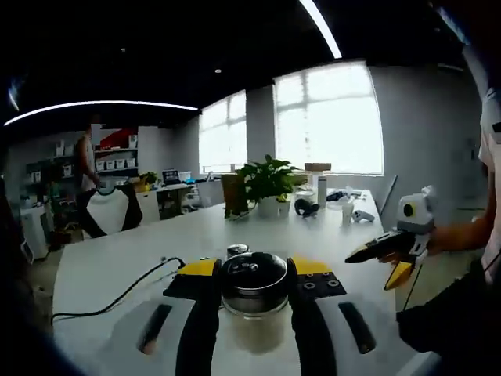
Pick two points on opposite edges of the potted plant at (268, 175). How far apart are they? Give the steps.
Real size ≈ 28.4 cm
Edges: (252, 200), (279, 160)
Size in pixels = sqrt((279 - 252)^2 + (200 - 160)^2) = 48 px
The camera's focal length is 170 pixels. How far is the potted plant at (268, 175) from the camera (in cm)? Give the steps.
Depth = focal length * real size / size in pixels = 170 * 28.4 / 48 = 100.6 cm
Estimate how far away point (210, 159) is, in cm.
388.8
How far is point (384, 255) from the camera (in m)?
0.208
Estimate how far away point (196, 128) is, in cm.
409.4
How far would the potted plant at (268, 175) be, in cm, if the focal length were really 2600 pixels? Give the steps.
Depth = focal length * real size / size in pixels = 2600 * 28.4 / 48 = 1538.3 cm
